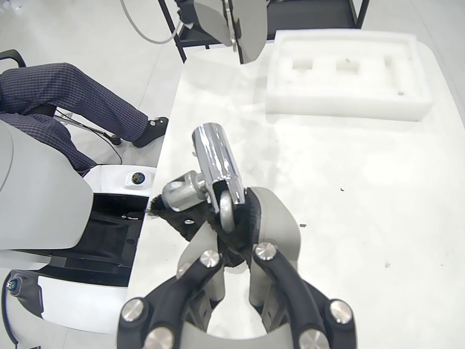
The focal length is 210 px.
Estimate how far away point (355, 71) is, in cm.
38.8
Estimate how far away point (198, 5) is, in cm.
12.7
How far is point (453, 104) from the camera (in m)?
0.365
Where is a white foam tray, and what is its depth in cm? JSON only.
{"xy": [349, 75], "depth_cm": 38.5}
